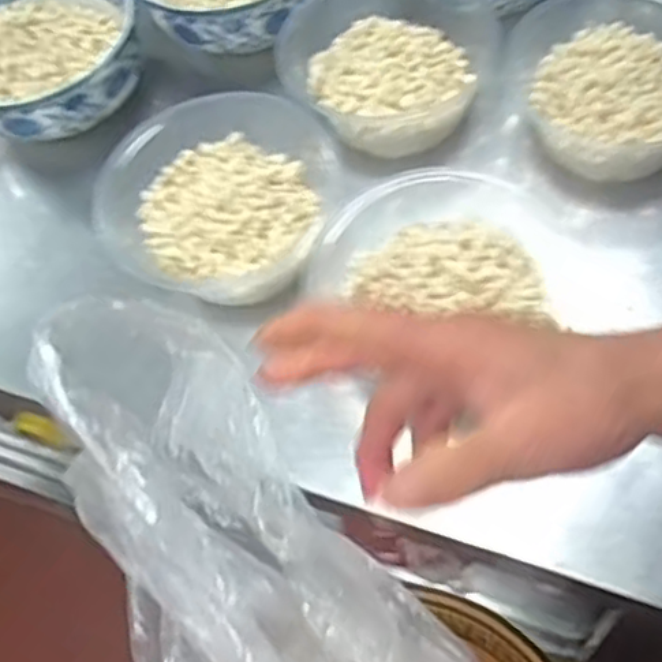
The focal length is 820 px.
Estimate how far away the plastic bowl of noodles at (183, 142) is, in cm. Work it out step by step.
Edge pixels: (92, 198), (339, 198)
True size ≈ 18.3 cm
Size in pixels = 339 - 92 = 247 px
Distance from the camera = focal length * true size / size in pixels = 820 * 18.3 / 247 = 60.8 cm
